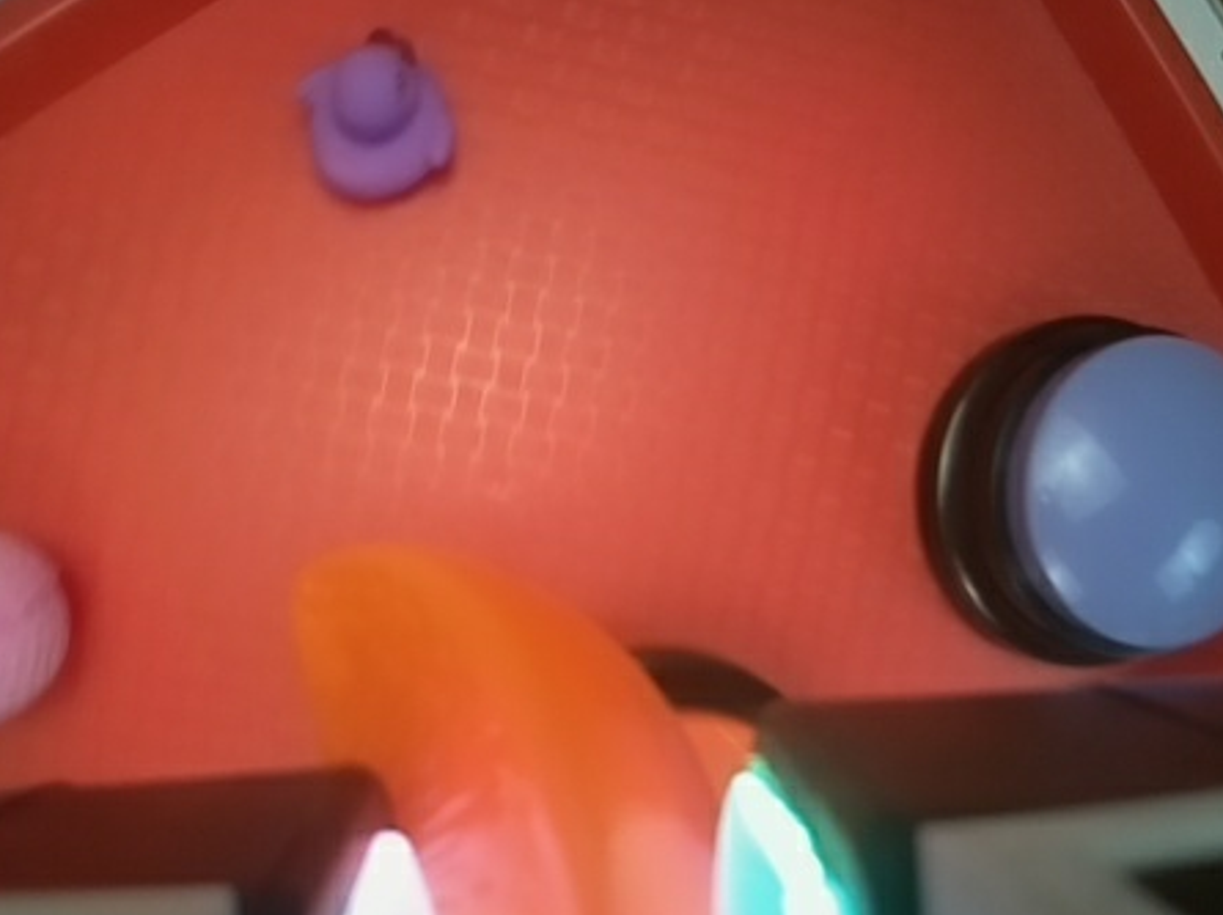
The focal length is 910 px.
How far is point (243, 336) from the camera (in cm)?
21.5
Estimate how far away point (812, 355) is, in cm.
23.0
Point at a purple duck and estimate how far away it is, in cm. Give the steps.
Position in the image: (380, 114)
Opposite edges: (336, 61), (417, 186)
Apparent span = sqrt((417 - 336)^2 + (186 - 61)^2) = 149 px
True span: about 3.2 cm
Distance = focal length * true span / apparent span = 910 * 3.2 / 149 = 19.5 cm
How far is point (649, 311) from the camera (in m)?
0.225
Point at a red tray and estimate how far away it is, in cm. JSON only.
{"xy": [825, 116], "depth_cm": 22.8}
